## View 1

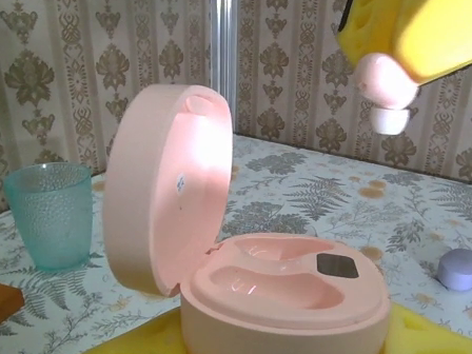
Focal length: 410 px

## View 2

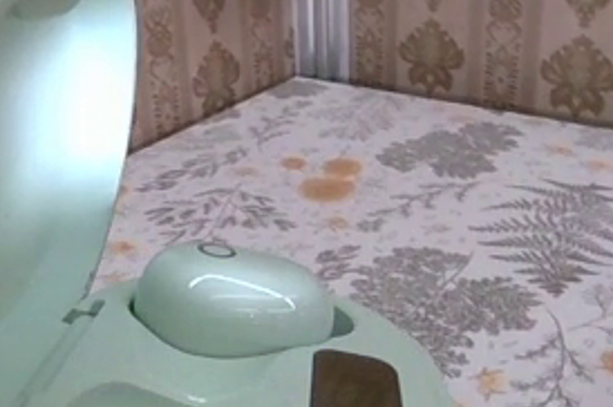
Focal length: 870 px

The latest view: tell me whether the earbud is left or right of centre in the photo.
Left.
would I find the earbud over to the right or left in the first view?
Right.
